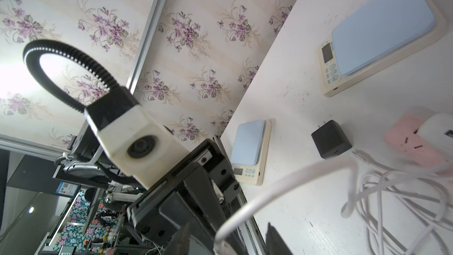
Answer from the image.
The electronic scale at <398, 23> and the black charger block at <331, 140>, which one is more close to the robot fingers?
The black charger block
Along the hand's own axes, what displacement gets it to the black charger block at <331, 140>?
Right: 18.6 cm, down: 5.7 cm, forward: 21.2 cm
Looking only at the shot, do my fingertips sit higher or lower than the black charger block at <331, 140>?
Lower
